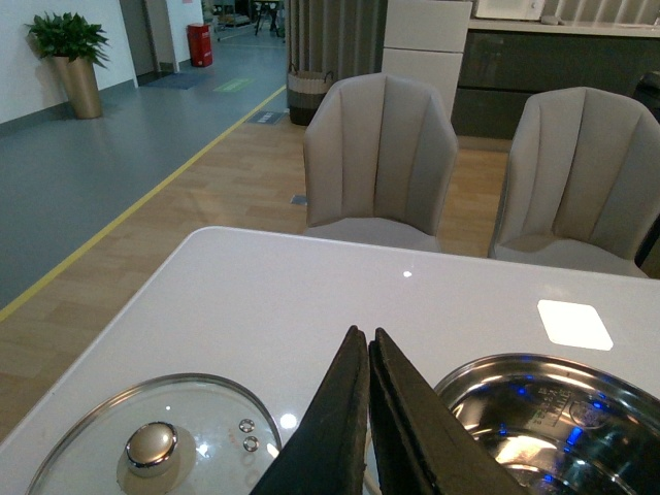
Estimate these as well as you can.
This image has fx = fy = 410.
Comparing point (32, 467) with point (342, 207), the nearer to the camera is point (32, 467).
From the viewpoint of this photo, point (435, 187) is 130 cm away.
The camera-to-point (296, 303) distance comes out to 65 cm.
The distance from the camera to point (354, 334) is 10 cm.
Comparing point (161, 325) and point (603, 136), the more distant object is point (603, 136).
